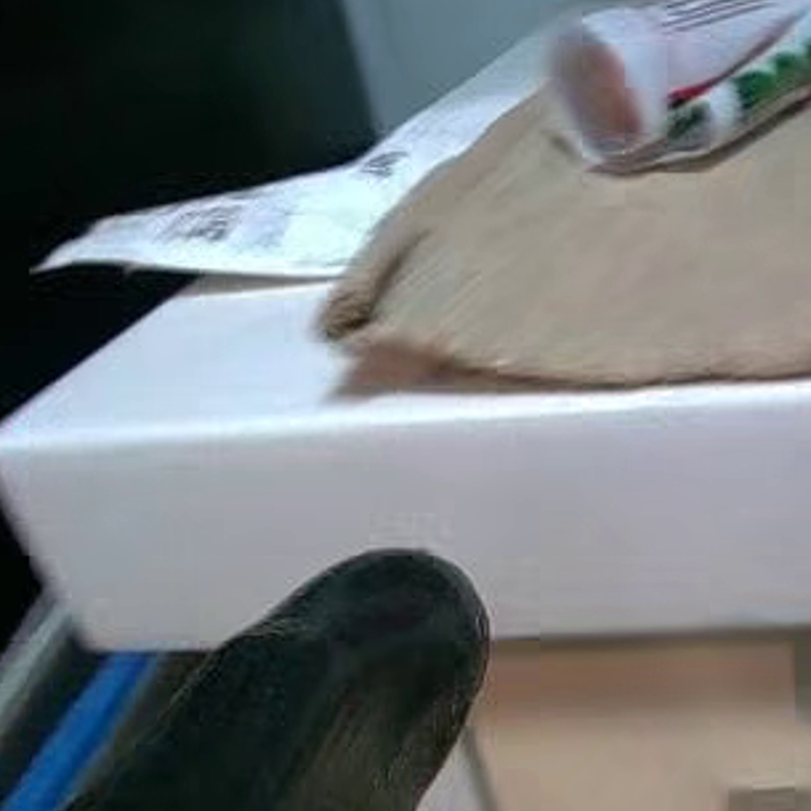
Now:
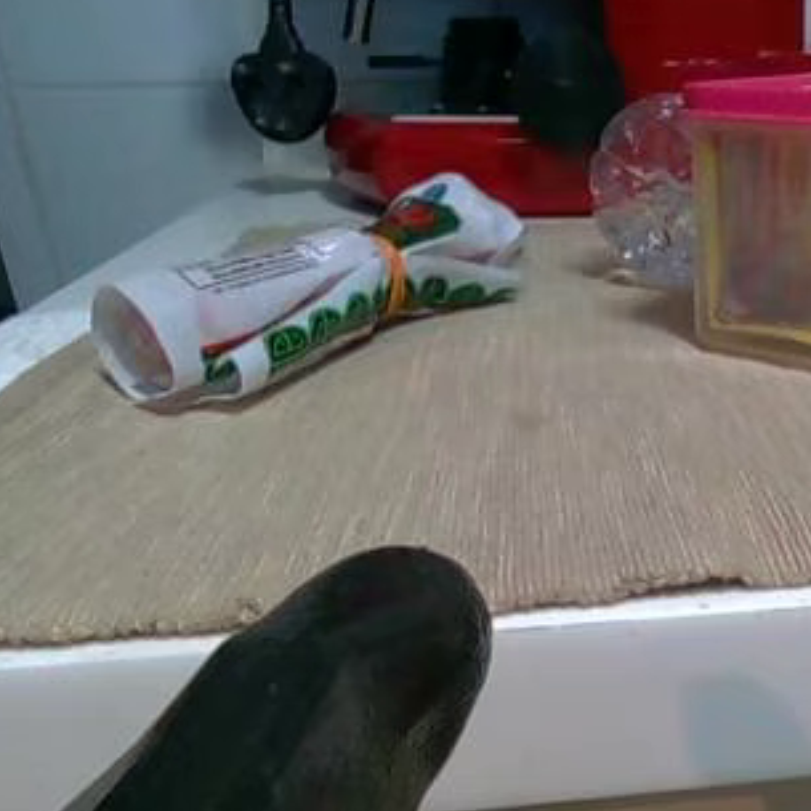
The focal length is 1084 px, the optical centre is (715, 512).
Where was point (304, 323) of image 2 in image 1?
[767, 68]
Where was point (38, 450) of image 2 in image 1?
[517, 206]
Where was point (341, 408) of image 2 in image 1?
out of view
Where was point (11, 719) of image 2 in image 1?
[576, 471]
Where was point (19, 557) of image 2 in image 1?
[545, 301]
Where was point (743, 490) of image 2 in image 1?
out of view
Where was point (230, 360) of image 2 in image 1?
[697, 108]
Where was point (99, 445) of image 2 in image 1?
[579, 200]
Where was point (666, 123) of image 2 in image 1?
out of view
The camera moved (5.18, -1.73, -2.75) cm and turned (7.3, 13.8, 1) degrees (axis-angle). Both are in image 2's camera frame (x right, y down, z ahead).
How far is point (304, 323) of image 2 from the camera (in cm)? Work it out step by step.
Match in image 1: (767, 68)
Lens distortion: small
Without the rotation = (767, 68) rotated by (-7.3, -13.8, -1) degrees = (500, 218)
Disparity in x = 500 - 304 = 196 px
Pixels from centre = 500 - 715 = -215 px
Depth = (focal length * move right - pixels from centre * move ahead) / disparity = (1084 * 5.18 - (-215) * (-2.75)) / 196 = (5615.12 - 591.25) / 196 = 5023.87 / 196 = 25.6 cm
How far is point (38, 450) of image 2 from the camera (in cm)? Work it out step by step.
Match in image 1: (517, 206)
Lens distortion: small
Without the rotation = (517, 206) rotated by (-7.3, -13.8, -1) degrees = (234, 340)
Disparity in x = 234 - 38 = 196 px
Pixels from centre = 234 - 715 = -481 px
Depth = (focal length * move right - pixels from centre * move ahead) / disparity = (1084 * 5.18 - (-481) * (-2.75)) / 196 = (5615.12 - 1322.75) / 196 = 4292.37 / 196 = 21.9 cm
